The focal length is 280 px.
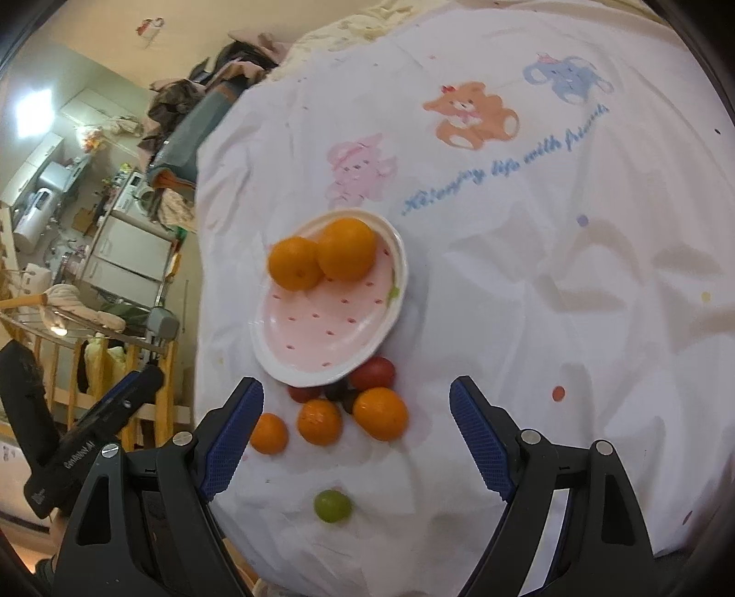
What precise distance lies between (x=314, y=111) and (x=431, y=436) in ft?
1.806

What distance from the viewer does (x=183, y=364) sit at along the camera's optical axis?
149.4 centimetres

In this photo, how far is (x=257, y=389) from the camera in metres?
0.110

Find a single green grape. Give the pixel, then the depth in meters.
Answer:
(332, 505), 0.187 meters

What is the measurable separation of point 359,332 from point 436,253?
102 mm

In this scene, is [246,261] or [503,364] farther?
[246,261]

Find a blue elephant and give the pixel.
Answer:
(568,76)

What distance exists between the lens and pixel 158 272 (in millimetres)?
2147

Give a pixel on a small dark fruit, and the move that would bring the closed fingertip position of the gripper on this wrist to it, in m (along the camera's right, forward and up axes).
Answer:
(338, 391), offset (-0.018, 0.121, -0.041)

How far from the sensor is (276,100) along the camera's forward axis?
57.2cm

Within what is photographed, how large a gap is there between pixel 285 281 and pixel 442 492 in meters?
0.251

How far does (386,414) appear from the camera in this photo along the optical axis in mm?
196

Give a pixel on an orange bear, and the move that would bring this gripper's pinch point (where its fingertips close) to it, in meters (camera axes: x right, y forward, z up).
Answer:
(473, 115), offset (0.138, 0.130, 0.262)

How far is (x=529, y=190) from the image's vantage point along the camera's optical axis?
0.205 m

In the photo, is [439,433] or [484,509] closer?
[484,509]

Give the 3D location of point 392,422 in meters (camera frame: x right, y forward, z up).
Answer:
(0.026, 0.194, -0.085)

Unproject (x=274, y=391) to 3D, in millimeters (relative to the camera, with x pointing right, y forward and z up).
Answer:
(-91, 295, -94)

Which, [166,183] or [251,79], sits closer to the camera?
[166,183]

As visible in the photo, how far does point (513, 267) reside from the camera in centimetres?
19.8

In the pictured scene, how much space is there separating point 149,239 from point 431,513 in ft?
9.583

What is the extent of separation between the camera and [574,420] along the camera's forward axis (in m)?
0.130
